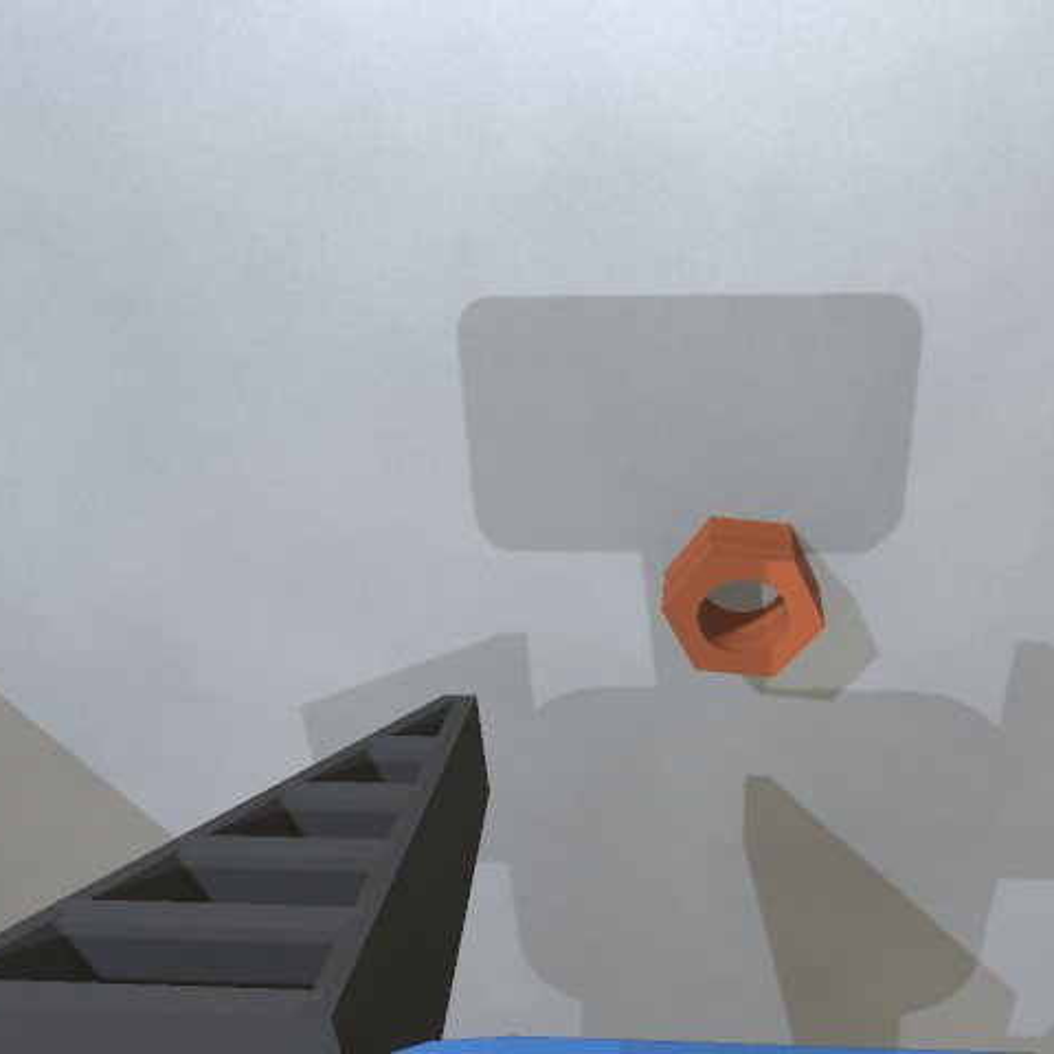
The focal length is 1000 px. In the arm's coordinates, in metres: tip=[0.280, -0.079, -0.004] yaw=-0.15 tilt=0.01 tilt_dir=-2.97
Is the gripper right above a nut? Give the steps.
Nut: at (749, 631)
Where the gripper would land: (776, 570)
Offset right in the image ≈ -0.004 m
Offset up in the image ≈ -0.008 m
Image right, in the arm's axes = (cos(yaw), sin(yaw)) = (cos(-0.15), sin(-0.15)) = (0.989, -0.149)
Image up, in the arm's axes = (-sin(yaw), cos(yaw)) = (0.149, 0.989)
Move = offset right · image right + offset up · image up = -0.004 · (0.989, -0.149) + (-0.008) · (0.149, 0.989) = (-0.005, -0.007) m
New position = tip + move = (0.280, -0.079) + (-0.005, -0.007) = (0.275, -0.086) m
Distance to move = √((-0.005)² + (-0.007)²) = 0.009 m
Lined up (within 0.02 m)? 0.009 < 0.02, so yes
